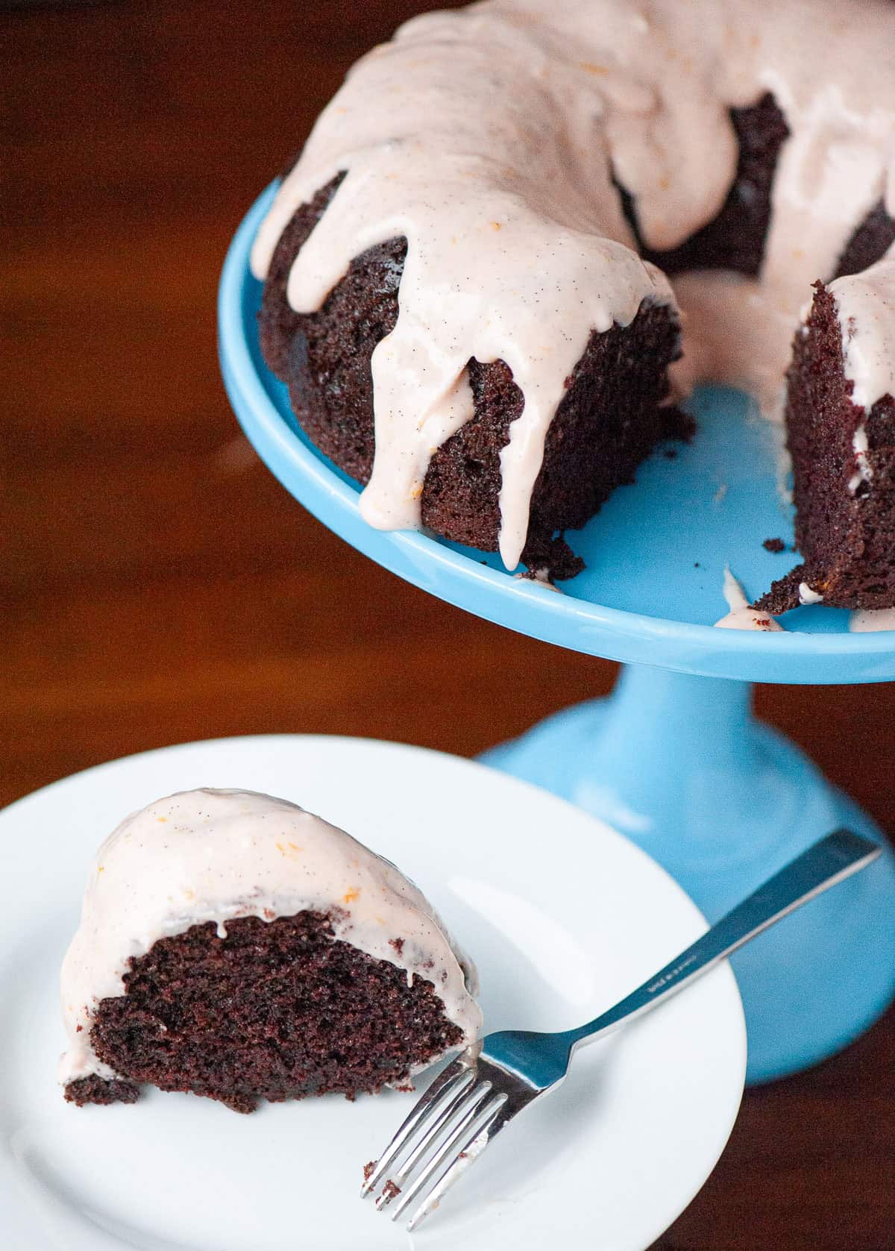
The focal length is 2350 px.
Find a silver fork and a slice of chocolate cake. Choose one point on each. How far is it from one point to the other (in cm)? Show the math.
Silver fork: at (547, 1055), depth ≈ 58.8 cm
Slice of chocolate cake: at (255, 960), depth ≈ 58.6 cm
Difference in the image plane ≈ 7.7 cm
Depth difference = 58.8 - 58.6 = 0.2 cm
Straight-line distance = sqrt(difference in the image plane^2 + depth difference^2) = sqrt(7.7^2 + 0.2^2) = 7.7 cm
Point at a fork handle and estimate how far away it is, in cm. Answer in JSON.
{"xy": [741, 925], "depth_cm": 63.6}
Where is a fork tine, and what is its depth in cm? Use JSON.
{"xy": [423, 1115], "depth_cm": 58.3}
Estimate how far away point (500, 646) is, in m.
0.847
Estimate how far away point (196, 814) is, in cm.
58.3
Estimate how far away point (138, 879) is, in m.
0.577
